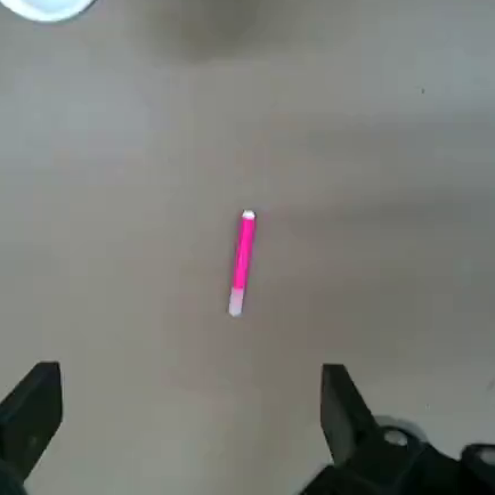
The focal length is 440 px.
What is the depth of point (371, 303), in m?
0.56
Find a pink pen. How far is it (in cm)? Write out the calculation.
Pixel: (241, 262)
Endpoints: (234, 316), (250, 210)
Apparent span = √((250 − 234)² + (316 − 210)²) = 107 px
True span ≈ 13.4 cm
Distance from the camera = focal length × true span / apparent span = 440 × 13.4 / 107 = 55.1 cm
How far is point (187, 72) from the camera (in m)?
0.50
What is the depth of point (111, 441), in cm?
61.1
